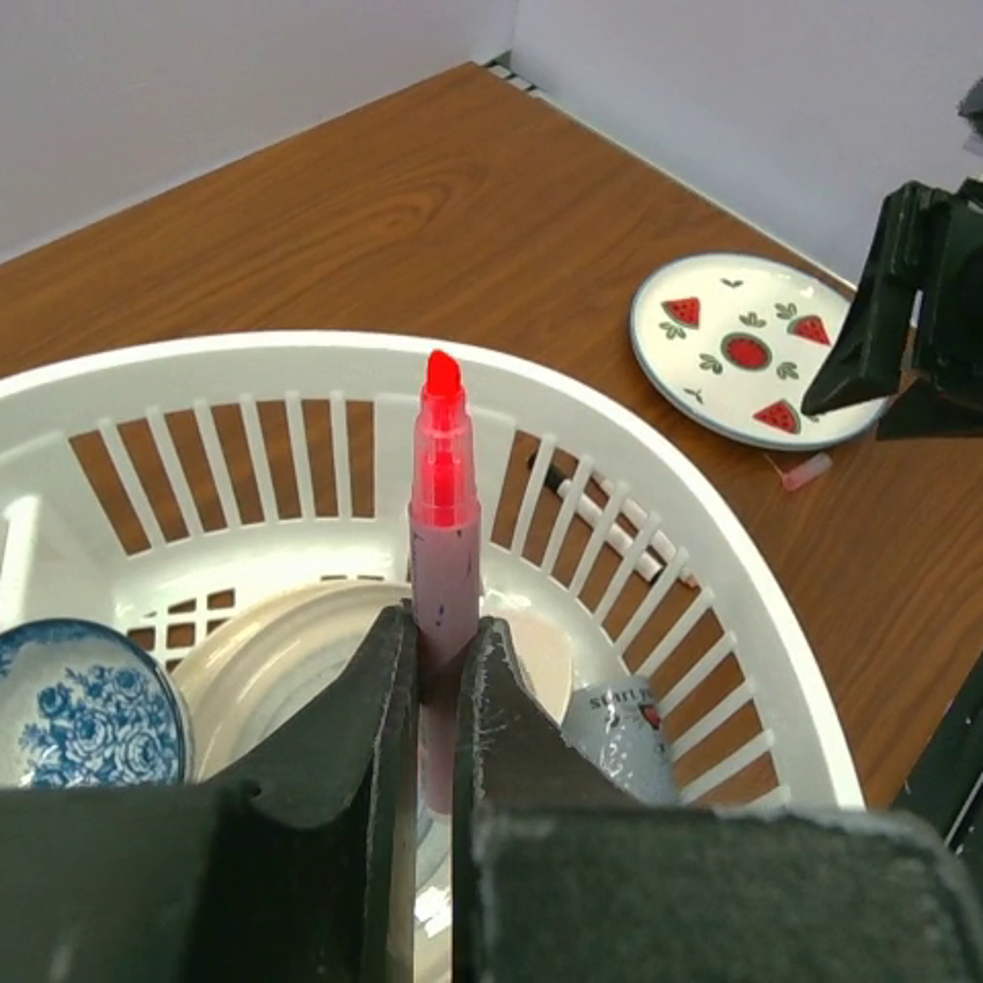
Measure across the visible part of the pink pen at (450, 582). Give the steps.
Real size ≈ 1.1 cm
Edge pixels: (412, 582), (480, 582)
Apparent size = 480 − 412 = 68 px
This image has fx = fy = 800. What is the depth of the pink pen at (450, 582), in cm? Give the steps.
Distance = focal length × real size ÷ apparent size = 800 × 1.1 ÷ 68 = 12.9 cm
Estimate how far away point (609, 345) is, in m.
0.624
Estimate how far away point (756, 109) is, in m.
0.736
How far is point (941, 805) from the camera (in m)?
0.449
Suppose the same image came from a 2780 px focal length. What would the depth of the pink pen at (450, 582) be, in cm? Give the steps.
Distance = focal length × real size ÷ apparent size = 2780 × 1.1 ÷ 68 = 45.0 cm
